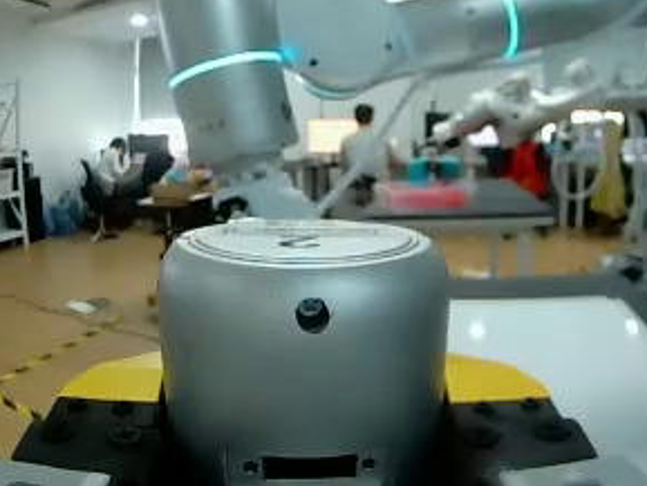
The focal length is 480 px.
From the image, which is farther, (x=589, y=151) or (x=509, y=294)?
(x=589, y=151)

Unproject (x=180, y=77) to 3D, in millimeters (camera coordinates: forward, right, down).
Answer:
(352, -116, -130)

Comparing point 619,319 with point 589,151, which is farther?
point 589,151

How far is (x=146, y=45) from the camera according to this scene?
16.706ft

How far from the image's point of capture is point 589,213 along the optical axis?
4144mm

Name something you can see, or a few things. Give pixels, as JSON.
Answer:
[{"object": "probe", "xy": [303, 359]}]

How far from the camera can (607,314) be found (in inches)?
24.21

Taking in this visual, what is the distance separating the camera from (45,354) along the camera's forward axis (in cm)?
206.6

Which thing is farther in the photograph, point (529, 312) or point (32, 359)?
point (32, 359)

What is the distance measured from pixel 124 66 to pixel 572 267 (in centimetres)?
541.0

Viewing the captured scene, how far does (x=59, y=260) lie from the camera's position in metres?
3.740

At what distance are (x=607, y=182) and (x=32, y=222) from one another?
5.696 meters

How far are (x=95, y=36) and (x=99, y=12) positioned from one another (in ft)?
2.582

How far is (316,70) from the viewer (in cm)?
39.8

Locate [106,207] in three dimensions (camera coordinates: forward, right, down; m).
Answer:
(4.849, -2.386, -0.324)

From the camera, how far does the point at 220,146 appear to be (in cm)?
35.8

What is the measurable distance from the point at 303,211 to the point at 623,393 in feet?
1.263

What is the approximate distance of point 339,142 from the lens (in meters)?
4.663
